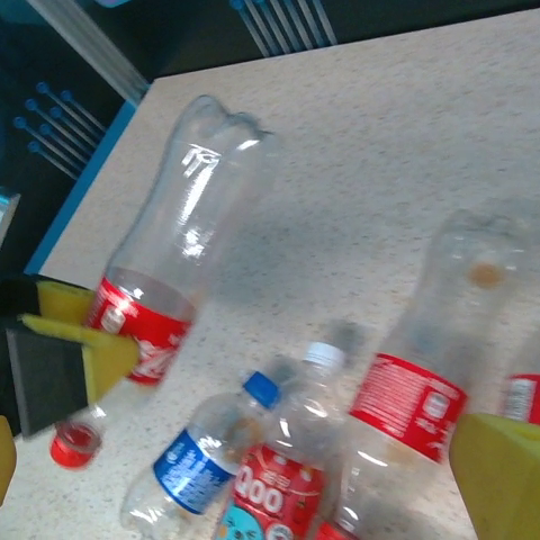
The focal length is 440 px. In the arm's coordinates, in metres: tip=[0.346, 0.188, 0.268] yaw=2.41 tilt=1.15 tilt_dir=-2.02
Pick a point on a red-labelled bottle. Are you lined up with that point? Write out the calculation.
Red-labelled bottle: at (415, 393)
Going straight down, the gripper lands at: (450, 529)
Gap right in the picture ~ 0.009 m, ignoring height (the point only appears left of the landing spot because of the viewpoint)
Gap up in the picture ~ 0.066 m
Picture right, in the arm's axes = (cos(yaw), sin(yaw)) = (cos(2.41), sin(2.41)) = (-0.744, 0.668)
Picture up, in the arm's axes = (-sin(yaw), cos(yaw)) = (-0.668, -0.744)
Move = gap right * picture right + gap up * picture up = 0.009 * (-0.744, 0.668) + 0.066 * (-0.668, -0.744) = (-0.051, -0.043) m
Goal = tip + move = (0.346, 0.188) + (-0.051, -0.043) = (0.295, 0.145) m
Length of the move = sqrt((-0.051)**2 + (-0.043)**2) = 0.067 m
Lined up (within 0.02 m)? 0.067 >= 0.02, so no
